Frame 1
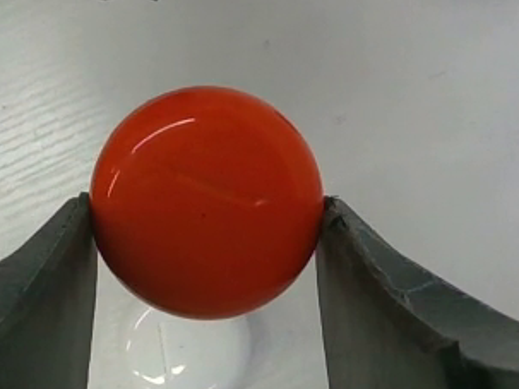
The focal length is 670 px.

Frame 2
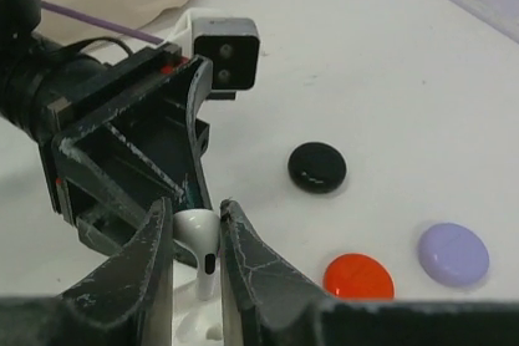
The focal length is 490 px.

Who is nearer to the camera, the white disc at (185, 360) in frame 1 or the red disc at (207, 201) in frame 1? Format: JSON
{"estimate": "red disc"}
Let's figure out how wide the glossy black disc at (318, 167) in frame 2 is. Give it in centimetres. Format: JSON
{"estimate_cm": 4.8}
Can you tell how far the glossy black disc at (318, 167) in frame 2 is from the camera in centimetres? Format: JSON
{"estimate_cm": 40.4}
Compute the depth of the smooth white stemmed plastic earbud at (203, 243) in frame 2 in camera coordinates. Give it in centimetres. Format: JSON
{"estimate_cm": 14.4}
